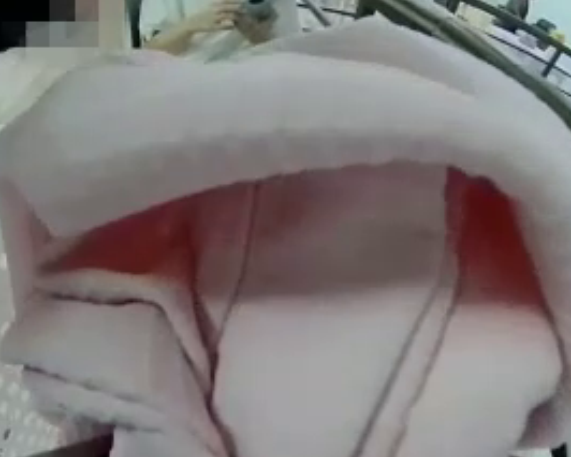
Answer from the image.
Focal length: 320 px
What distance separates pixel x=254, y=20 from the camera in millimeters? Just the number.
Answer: 837
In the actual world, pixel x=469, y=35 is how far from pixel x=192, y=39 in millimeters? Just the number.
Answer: 733
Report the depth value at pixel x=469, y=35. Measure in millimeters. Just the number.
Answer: 465
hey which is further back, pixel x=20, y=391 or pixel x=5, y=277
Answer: pixel x=5, y=277
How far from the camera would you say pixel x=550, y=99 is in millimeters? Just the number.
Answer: 334
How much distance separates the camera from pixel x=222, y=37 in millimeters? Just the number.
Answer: 875
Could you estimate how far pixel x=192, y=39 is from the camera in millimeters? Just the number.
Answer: 876
